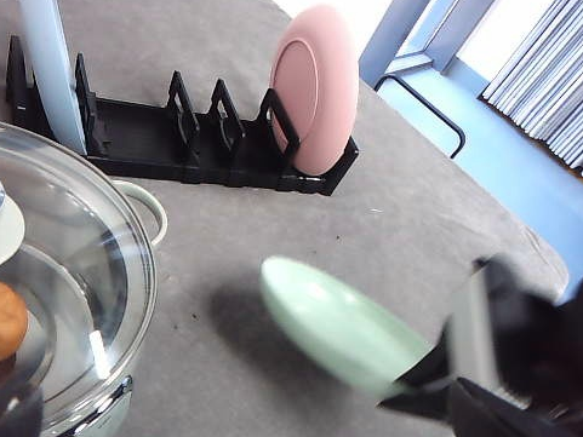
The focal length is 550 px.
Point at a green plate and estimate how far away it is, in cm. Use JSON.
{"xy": [336, 325], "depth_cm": 51.0}
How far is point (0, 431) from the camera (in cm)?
10.4
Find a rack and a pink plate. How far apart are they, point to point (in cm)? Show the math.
Rack: pixel (179, 137), depth ≈ 68.5 cm
Pink plate: pixel (318, 88), depth ≈ 62.2 cm
Difference across the image ≈ 16.9 cm
Depth difference = 68.5 − 62.2 = 6.3 cm
Total distance = √(difference across the image² + depth difference²) = √(16.9² + 6.3²) = 18.0 cm
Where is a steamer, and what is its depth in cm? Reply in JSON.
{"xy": [83, 338], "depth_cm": 44.4}
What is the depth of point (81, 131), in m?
0.549
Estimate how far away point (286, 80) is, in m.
0.700
